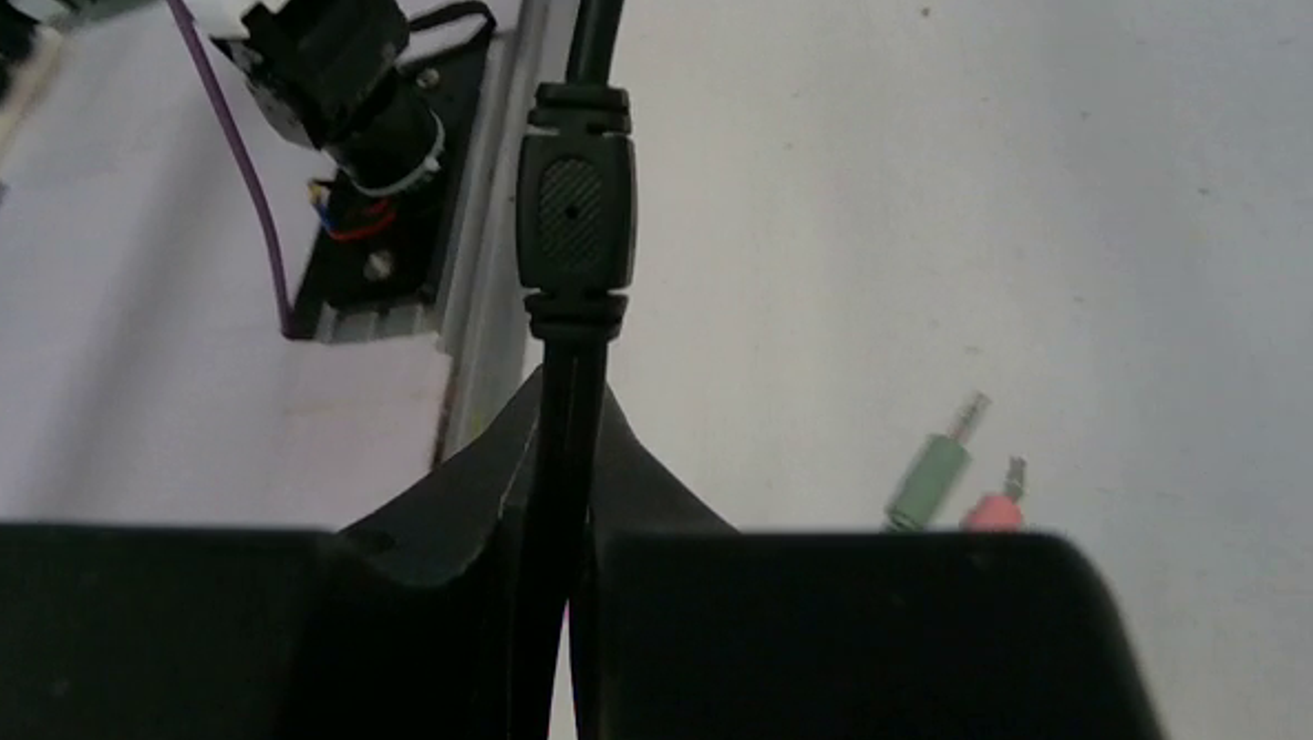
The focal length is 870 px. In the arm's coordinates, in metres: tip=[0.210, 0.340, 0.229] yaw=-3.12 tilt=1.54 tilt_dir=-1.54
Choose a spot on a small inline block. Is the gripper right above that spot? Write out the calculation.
Small inline block: at (576, 220)
Spot straight below the gripper: (788, 673)
Error right in the picture ≈ 0.027 m (as if seen from straight overhead; perspective puts the point's pixel left of the landing spot)
Error up in the picture ≈ -0.023 m (as if seen from straight overhead; perspective puts the point's pixel above the landing spot)
Picture right, in the arm's axes = (cos(yaw), sin(yaw)) = (cos(-3.12), sin(-3.12)) = (-1.000, -0.022)
Picture up, in the arm's axes = (-sin(yaw), cos(yaw)) = (0.022, -1.000)
Move = error right * picture right + error up * picture up = 0.027 * (-1.000, -0.022) + (-0.023) * (0.022, -1.000) = (-0.028, 0.022) m
New position = tip + move = (0.210, 0.340) + (-0.028, 0.022) = (0.182, 0.362) m
Distance to move = sqrt((-0.028)^2 + 0.022^2) = 0.036 m
Lined up (within 0.02 m)? 0.036 >= 0.02, so no
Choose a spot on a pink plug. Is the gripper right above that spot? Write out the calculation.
Pink plug: at (997, 497)
Spot straight below the gripper: (788, 673)
Error right in the picture ≈ 0.083 m
Error up in the picture ≈ 0.052 m
Picture right, in the arm's axes = (cos(yaw), sin(yaw)) = (cos(-3.12), sin(-3.12)) = (-1.000, -0.022)
Picture up, in the arm's axes = (-sin(yaw), cos(yaw)) = (0.022, -1.000)
Move = error right * picture right + error up * picture up = 0.083 * (-1.000, -0.022) + 0.052 * (0.022, -1.000) = (-0.082, -0.054) m
New position = tip + move = (0.210, 0.340) + (-0.082, -0.054) = (0.128, 0.286) m
Distance to move = sqrt((-0.082)^2 + (-0.054)^2) = 0.098 m
Lined up (within 0.02 m)? 0.098 >= 0.02, so no
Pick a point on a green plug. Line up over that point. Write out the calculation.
Green plug: at (933, 475)
Spot straight below the gripper: (788, 673)
Error right in the picture ≈ 0.063 m
Error up in the picture ≈ 0.064 m
Picture right, in the arm's axes = (cos(yaw), sin(yaw)) = (cos(-3.12), sin(-3.12)) = (-1.000, -0.022)
Picture up, in the arm's axes = (-sin(yaw), cos(yaw)) = (0.022, -1.000)
Move = error right * picture right + error up * picture up = 0.063 * (-1.000, -0.022) + 0.064 * (0.022, -1.000) = (-0.062, -0.065) m
New position = tip + move = (0.210, 0.340) + (-0.062, -0.065) = (0.148, 0.275) m
Distance to move = sqrt((-0.062)^2 + (-0.065)^2) = 0.090 m
Lined up before the move (within 0.02 m)? 0.090 >= 0.02, so no
